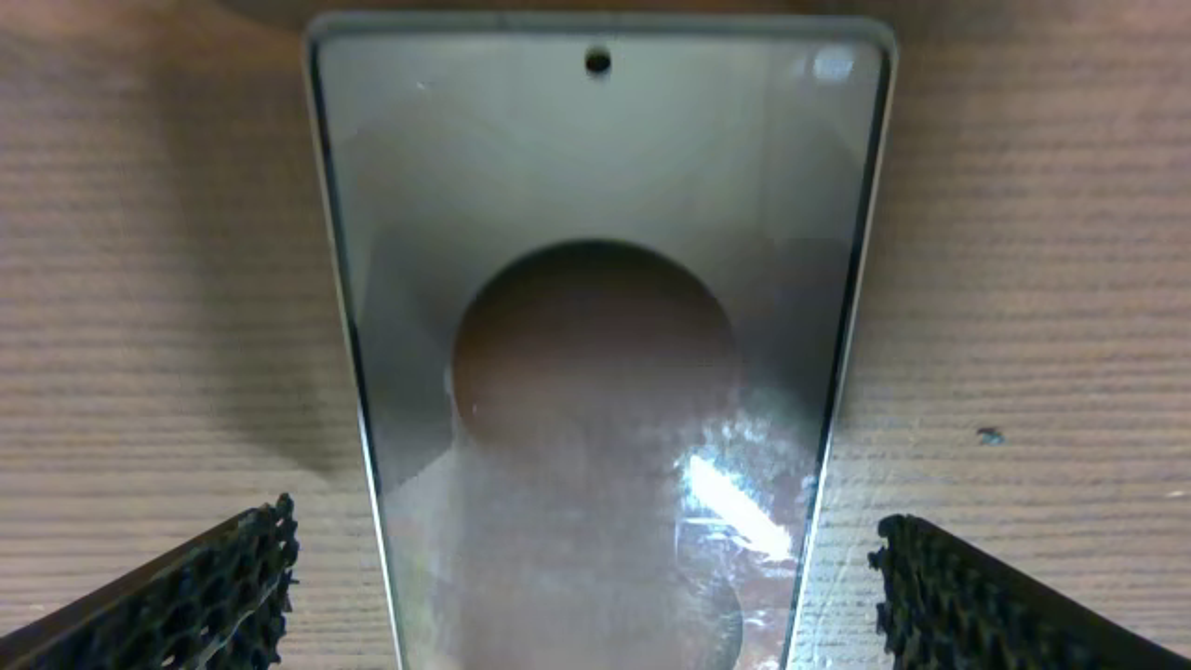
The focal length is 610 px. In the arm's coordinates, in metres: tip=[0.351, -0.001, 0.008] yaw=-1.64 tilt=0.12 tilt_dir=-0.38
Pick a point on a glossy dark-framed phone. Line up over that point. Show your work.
Glossy dark-framed phone: pixel (592, 280)
Where the gripper would land: (592, 483)
Gap right in the image ≈ 0.000 m
Gap up in the image ≈ 0.040 m
Image right, in the arm's axes = (cos(yaw), sin(yaw)) = (cos(-1.64), sin(-1.64)) = (-0.069, -0.998)
Image up, in the arm's axes = (-sin(yaw), cos(yaw)) = (0.998, -0.069)
Move = gap right × image right + gap up × image up = 0.000 × (-0.069, -0.998) + 0.040 × (0.998, -0.069) = (0.040, -0.003) m
Goal = tip + move = (0.351, -0.001) + (0.040, -0.003) = (0.391, -0.004) m
Distance to move = √(0.040² + (-0.003)²) = 0.040 m
Lined up to begin with (within 0.02 m)? 0.040 ≥ 0.02, so no
